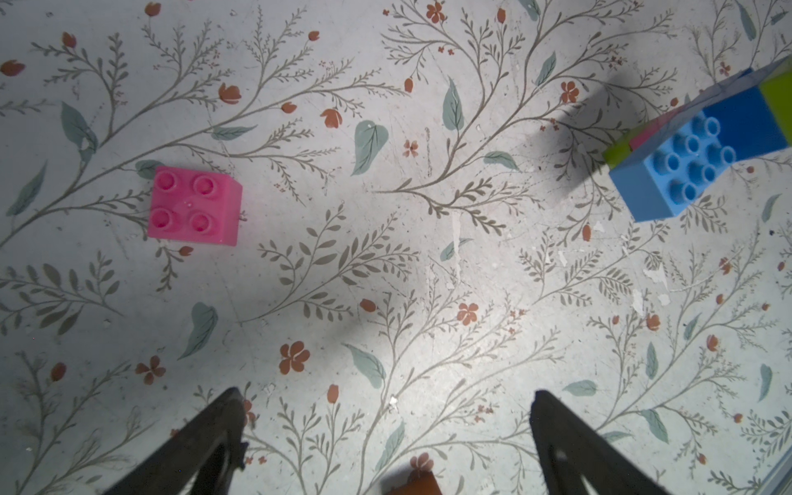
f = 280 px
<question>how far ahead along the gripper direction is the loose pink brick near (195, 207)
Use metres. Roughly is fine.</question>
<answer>Approximately 0.06 m.</answer>
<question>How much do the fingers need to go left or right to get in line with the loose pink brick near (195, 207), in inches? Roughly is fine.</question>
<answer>Roughly 4 in to the left.</answer>
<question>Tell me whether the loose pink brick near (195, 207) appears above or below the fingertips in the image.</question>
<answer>The loose pink brick near (195, 207) appears above the fingertips in the image.</answer>
